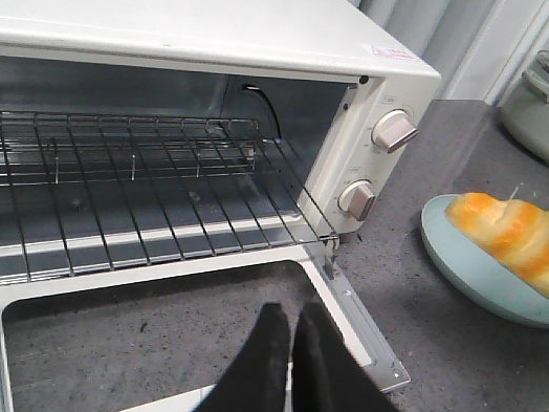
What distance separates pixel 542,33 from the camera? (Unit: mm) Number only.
960
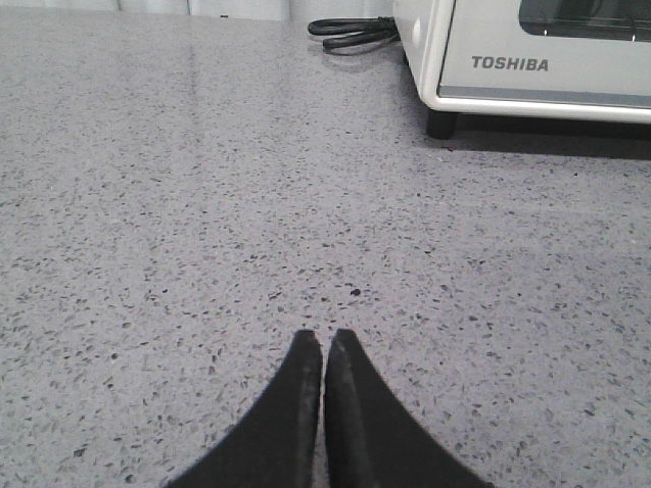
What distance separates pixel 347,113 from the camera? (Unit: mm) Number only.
331
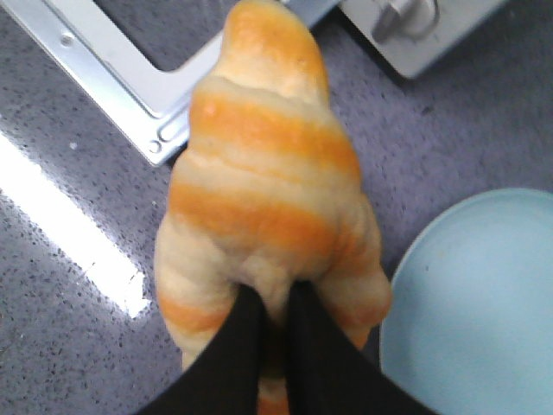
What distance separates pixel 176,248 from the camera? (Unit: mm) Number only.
122
